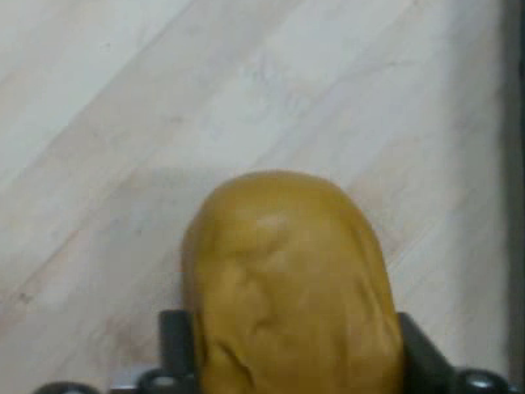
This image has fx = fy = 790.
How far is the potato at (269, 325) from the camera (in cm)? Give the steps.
True span ≈ 4.2 cm
Edge pixels: (194, 329), (397, 319)
Span in pixels = sqrt((397 - 194)^2 + (329 - 319)^2) = 203 px
Distance from the camera = focal length * true span / span in pixels = 790 * 4.2 / 203 = 16.3 cm
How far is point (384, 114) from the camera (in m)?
0.24
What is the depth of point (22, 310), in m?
0.23
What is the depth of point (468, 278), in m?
0.23
